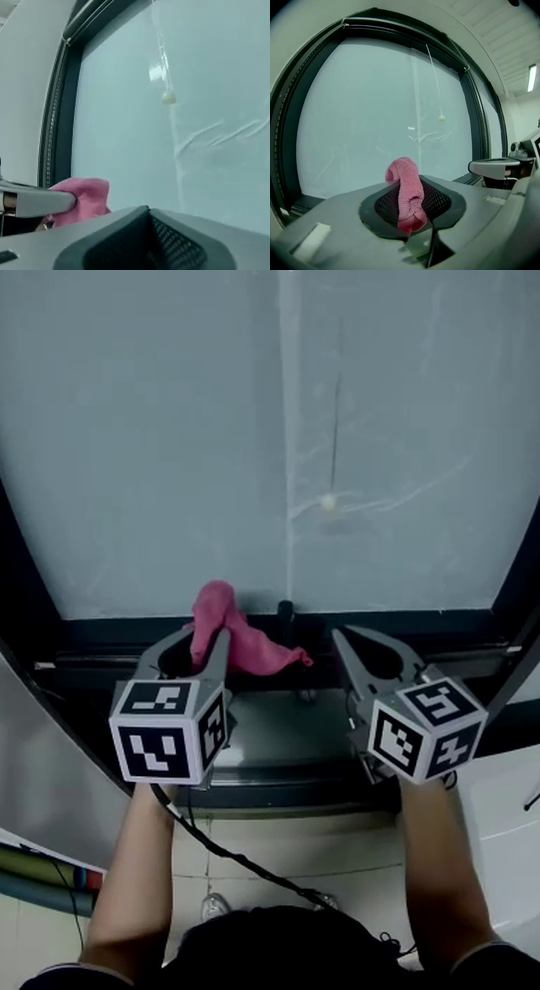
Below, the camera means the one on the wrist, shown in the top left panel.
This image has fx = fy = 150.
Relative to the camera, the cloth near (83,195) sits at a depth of 19.7 centimeters.
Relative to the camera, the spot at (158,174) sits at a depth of 26.4 centimeters.
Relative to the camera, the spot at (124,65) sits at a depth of 39.1 centimeters.
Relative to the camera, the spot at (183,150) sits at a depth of 23.9 centimeters.
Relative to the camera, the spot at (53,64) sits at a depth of 59.5 centimeters.
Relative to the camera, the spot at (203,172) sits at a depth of 21.0 centimeters.
